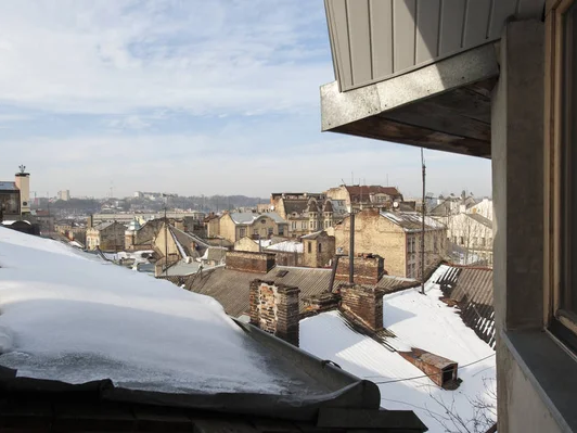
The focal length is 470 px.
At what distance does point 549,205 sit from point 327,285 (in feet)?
44.1

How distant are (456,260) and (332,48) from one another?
35675 mm

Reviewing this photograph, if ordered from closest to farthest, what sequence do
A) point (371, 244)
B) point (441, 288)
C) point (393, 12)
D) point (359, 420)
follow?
point (359, 420)
point (393, 12)
point (441, 288)
point (371, 244)

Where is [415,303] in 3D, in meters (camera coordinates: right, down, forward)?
(3.31, 2.25, 12.19)

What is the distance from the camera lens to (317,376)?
3.04m

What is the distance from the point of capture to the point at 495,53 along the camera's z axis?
2242 mm

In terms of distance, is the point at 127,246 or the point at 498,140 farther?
the point at 127,246

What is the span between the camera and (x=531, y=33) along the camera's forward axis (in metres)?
2.03

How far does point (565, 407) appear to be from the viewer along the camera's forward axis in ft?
4.64

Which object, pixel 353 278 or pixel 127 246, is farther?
pixel 127 246

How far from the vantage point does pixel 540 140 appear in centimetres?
202

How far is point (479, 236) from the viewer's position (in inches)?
1640

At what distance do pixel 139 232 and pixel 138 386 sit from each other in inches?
1967

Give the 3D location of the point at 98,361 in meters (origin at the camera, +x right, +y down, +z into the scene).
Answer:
(-1.00, 0.77, 2.43)

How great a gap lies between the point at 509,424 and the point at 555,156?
4.03ft

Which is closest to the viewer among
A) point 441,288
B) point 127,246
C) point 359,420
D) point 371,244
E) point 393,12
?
point 359,420

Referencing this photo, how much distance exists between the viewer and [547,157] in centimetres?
198

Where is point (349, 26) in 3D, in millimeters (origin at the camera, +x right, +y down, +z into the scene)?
(372, -1155, 2848)

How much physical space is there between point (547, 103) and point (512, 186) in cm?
36

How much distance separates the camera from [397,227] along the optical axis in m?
28.4

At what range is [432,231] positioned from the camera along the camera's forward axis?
102 ft

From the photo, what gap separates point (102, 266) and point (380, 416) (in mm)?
5010

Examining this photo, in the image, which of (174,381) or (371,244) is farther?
(371,244)
